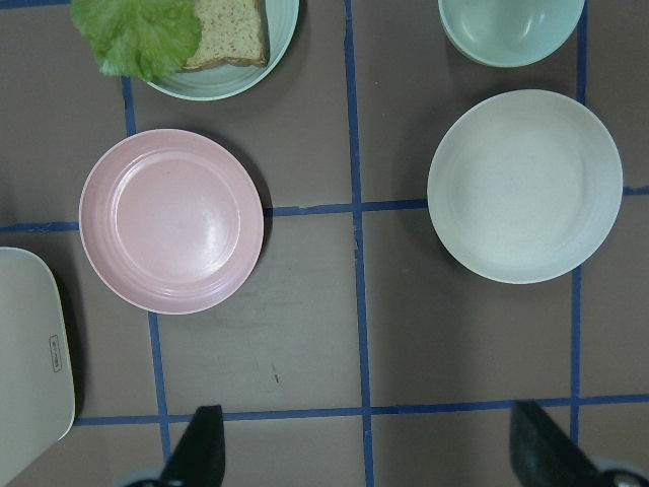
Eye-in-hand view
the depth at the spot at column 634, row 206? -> 0.510 meters
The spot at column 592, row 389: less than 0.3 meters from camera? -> no
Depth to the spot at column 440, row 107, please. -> 0.501 meters
